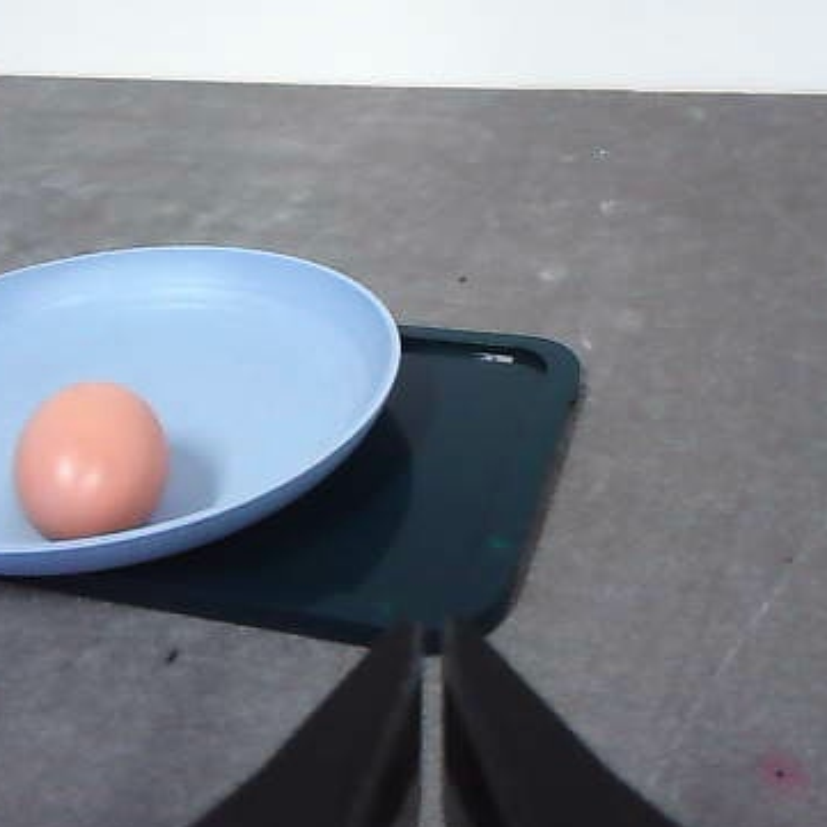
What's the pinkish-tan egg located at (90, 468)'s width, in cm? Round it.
It measures about 4 cm.
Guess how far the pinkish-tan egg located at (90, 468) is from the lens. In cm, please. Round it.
29 cm.
